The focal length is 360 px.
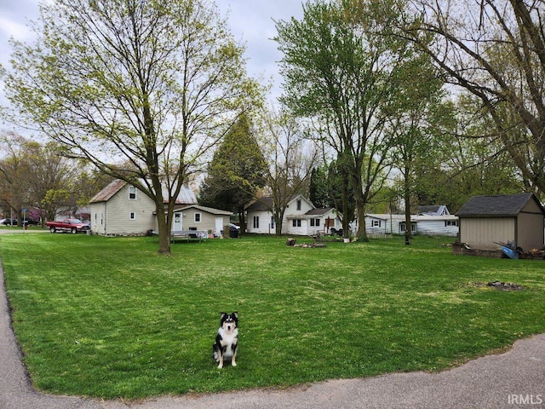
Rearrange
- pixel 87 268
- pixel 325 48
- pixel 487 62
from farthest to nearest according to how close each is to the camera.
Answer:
pixel 325 48 > pixel 87 268 > pixel 487 62

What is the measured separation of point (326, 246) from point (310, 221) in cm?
1571

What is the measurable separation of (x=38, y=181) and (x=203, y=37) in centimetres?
3911

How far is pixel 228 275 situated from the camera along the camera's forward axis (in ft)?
40.0

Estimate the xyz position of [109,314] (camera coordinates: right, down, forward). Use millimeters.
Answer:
(-3280, 2218, 7215)

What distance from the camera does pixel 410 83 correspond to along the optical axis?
10953mm

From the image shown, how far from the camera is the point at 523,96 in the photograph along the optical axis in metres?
11.0

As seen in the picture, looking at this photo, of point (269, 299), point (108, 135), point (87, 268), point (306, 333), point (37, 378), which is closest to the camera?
point (37, 378)

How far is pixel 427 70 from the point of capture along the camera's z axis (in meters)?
11.4

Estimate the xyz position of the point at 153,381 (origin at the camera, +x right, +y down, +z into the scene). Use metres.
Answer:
(-1.43, 2.13, 4.33)

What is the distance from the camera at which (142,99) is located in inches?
653

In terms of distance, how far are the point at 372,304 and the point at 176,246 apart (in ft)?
60.0

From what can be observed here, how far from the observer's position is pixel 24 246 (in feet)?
70.4

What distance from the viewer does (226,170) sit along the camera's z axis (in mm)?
19906

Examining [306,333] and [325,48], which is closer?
[306,333]

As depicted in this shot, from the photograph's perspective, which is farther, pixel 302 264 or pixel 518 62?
pixel 302 264

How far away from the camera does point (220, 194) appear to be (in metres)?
38.2

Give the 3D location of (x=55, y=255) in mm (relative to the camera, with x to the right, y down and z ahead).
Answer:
(-10622, 2483, 17578)

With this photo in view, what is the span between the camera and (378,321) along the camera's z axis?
6.79 m

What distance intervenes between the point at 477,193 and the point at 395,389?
31908 mm

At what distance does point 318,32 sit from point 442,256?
16.8m

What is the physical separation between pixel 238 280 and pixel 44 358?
6.60 meters

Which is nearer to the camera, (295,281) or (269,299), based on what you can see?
(269,299)
